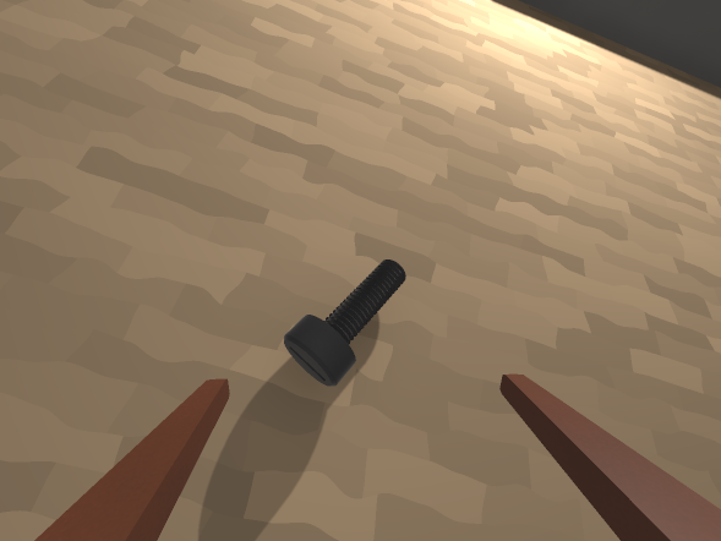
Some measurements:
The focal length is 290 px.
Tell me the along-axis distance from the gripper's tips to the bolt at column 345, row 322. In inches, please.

The bolt at column 345, row 322 is 2.5 in ahead.

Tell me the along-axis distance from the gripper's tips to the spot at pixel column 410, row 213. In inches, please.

The spot at pixel column 410, row 213 is 6.5 in ahead.

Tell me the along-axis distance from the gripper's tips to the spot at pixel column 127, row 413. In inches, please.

The spot at pixel column 127, row 413 is 1.5 in ahead.

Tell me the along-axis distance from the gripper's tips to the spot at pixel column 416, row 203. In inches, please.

The spot at pixel column 416, row 203 is 6.9 in ahead.

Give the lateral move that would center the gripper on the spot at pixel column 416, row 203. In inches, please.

Probably 2.3 in to the right.

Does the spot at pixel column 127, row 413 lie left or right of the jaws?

left

